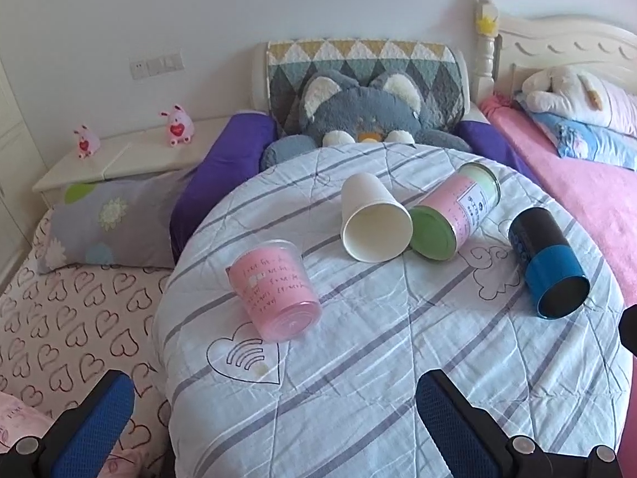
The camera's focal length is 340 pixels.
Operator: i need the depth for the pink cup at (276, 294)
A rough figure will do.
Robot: around 11 inches
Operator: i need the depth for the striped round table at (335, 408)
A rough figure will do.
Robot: around 10 inches
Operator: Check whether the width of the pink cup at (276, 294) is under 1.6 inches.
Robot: no
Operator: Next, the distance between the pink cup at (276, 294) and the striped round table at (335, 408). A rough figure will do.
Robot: around 4 inches
